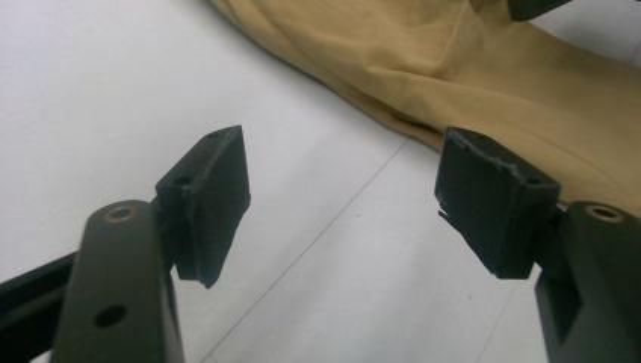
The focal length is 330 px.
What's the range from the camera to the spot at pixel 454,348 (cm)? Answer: 15.0 centimetres.
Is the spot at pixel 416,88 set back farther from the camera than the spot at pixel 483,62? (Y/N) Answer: N.
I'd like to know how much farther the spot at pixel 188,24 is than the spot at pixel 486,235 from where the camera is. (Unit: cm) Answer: 13.7 centimetres.
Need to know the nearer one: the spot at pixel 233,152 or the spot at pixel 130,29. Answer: The spot at pixel 233,152.
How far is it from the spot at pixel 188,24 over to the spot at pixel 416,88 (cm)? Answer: 16.4 centimetres.
